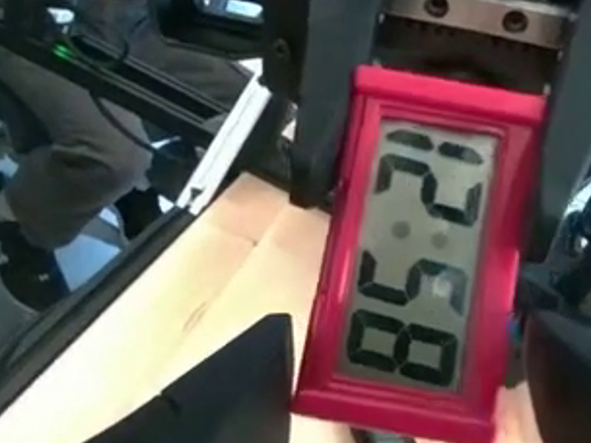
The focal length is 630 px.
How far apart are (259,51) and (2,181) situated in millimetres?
1319

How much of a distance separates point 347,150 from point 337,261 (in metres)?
0.019

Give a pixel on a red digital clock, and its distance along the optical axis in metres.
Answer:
(413, 257), 0.103 metres

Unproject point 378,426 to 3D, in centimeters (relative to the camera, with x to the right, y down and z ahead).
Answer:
(1.3, 3.2, 9.6)

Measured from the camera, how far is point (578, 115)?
0.343 feet

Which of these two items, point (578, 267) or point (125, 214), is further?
point (125, 214)

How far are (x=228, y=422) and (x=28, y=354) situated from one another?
1.063 feet

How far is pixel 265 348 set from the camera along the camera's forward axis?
8.9 centimetres

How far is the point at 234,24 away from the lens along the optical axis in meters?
0.173

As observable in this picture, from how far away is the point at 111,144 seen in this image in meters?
1.030

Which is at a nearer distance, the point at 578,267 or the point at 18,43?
the point at 578,267

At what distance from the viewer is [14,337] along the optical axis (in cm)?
36.4

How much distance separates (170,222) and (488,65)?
382 millimetres

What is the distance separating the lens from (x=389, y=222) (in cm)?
10.5

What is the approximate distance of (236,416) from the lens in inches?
2.79

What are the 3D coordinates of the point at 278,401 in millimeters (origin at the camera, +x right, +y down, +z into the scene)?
(-2, 25, 90)

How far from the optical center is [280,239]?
1.794ft
